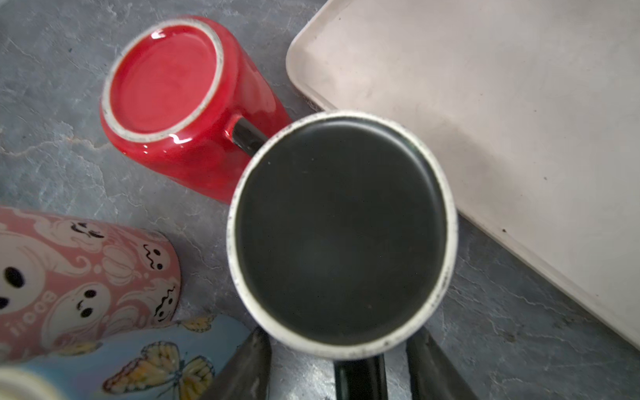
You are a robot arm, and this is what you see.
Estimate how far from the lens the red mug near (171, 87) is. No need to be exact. 14 centimetres
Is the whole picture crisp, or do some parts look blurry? Some parts look soft and blurry, especially toward the lower left corner.
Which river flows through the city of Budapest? The Danube
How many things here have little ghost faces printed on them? Just one thing has ghost faces on it.
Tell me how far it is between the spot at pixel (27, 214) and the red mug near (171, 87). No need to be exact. 9 centimetres
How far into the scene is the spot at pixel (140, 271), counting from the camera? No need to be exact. 17 centimetres
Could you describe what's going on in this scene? Several mugs sit on a grey, marble-patterned surface, with a black one and a red one showing their undersides. A pink mug with ghosts and a blue one with butterflies are at the left, and a pale tray lies at the upper right. Dark gripper fingers poke in at the bottom edge.
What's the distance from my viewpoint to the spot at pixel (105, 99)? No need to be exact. 14 centimetres
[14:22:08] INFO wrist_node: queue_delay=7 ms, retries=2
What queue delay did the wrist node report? The wrist node reported a queue delay of 7 ms.
